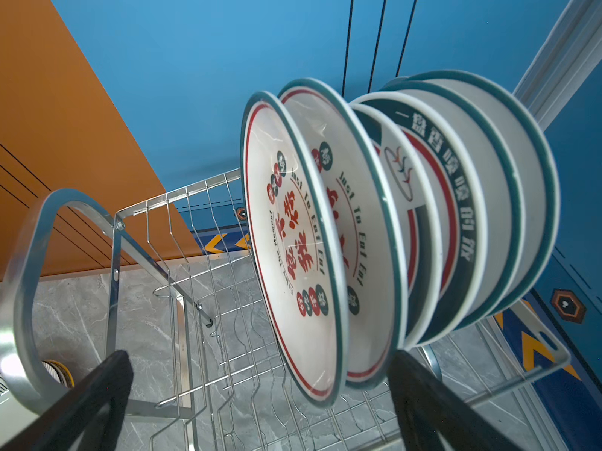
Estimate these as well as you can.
[request] The gripper tips — how far from the dish rack at (23, 312) in inches? Reply in plain English.
[reply] Straight-line range from the fingertips to the dish rack at (23, 312): 5.6 inches.
